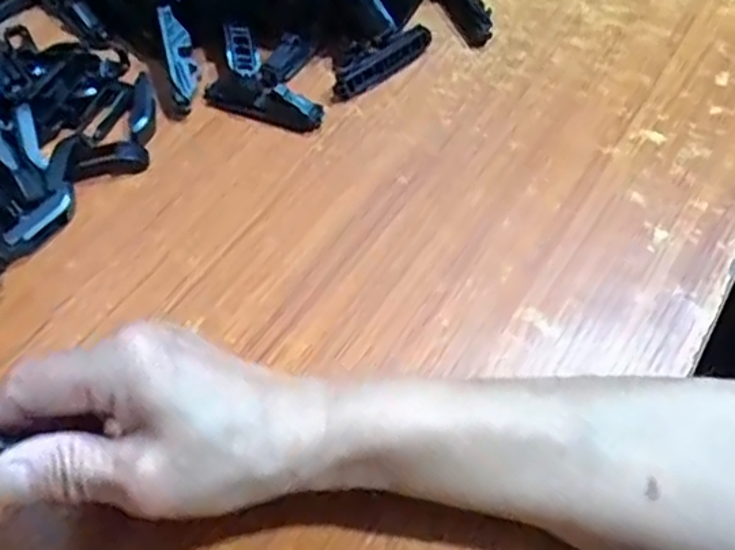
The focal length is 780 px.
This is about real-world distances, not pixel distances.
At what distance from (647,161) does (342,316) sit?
20.7 cm

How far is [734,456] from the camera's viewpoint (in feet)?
0.96

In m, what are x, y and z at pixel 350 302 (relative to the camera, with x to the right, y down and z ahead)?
(-0.009, 0.014, 0.404)

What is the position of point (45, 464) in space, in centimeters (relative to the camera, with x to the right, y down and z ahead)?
(-11.5, 6.8, 28.0)

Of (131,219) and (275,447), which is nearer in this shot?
(275,447)

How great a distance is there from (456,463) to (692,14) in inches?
15.34

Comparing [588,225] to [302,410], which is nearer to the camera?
[302,410]

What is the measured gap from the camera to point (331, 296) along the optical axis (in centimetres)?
40.6

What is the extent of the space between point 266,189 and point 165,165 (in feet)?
0.21

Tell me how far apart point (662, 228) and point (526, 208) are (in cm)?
7.3

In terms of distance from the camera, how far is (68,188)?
0.44 meters

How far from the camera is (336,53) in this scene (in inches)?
20.72

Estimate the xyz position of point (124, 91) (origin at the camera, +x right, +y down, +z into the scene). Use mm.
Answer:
(-154, -116, 498)

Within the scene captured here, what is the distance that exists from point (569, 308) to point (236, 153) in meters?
0.22

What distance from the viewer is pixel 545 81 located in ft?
1.66

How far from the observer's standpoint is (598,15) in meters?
0.54

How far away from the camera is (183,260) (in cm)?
42.3

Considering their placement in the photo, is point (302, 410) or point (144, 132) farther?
point (144, 132)

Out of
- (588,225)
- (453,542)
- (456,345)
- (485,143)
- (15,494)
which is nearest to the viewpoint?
(15,494)

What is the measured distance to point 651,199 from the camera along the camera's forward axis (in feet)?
1.43

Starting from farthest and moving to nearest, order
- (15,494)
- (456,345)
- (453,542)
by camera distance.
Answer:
(456,345), (453,542), (15,494)

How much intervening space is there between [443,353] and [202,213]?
0.16 m

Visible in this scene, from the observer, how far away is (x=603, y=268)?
0.41 m
